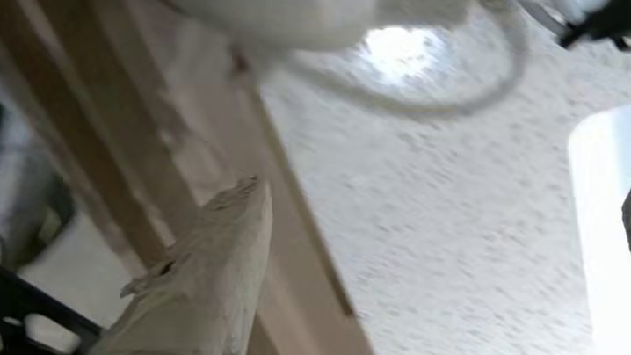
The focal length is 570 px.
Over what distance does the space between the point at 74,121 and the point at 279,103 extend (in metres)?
0.527

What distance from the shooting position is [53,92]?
718 millimetres

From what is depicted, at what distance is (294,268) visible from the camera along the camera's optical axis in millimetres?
986

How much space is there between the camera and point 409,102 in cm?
27.9

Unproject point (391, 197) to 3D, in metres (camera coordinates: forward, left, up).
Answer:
(0.298, -0.040, -0.011)

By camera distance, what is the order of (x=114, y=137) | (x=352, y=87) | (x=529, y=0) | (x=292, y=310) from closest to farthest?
(x=529, y=0)
(x=352, y=87)
(x=114, y=137)
(x=292, y=310)

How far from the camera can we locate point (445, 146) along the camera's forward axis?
28.5cm

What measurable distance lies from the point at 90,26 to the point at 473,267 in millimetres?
672

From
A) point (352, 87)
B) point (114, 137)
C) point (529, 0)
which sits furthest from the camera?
point (114, 137)

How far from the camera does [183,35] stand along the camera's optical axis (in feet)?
2.790

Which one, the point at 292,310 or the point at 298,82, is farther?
the point at 292,310

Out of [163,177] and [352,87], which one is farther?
[163,177]

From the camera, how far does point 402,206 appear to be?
0.299m

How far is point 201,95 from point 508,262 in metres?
0.654

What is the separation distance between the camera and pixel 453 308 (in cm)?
32.1

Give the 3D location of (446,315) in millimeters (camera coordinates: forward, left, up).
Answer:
(323, -76, -81)

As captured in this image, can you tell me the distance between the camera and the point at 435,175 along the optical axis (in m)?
0.291

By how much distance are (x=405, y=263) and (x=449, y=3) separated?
13.6cm

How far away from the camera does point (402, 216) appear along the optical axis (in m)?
0.301

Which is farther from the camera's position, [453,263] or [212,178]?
[212,178]

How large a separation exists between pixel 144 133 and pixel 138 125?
0.014 meters

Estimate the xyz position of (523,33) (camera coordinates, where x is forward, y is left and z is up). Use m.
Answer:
(0.263, -0.097, 0.067)
